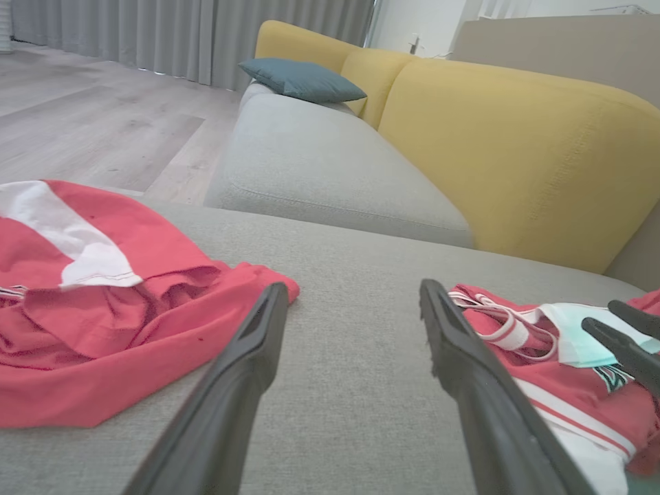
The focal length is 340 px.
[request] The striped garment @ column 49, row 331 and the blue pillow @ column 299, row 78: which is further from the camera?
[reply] The blue pillow.
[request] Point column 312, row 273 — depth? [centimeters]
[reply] Roughly 33.4 cm.
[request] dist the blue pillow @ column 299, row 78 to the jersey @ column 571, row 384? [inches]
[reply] Roughly 64.6 in.
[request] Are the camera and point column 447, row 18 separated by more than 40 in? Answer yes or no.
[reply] Yes.
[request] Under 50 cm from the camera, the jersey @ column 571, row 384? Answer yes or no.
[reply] Yes.
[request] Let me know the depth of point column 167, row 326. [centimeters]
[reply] Roughly 21.2 cm.
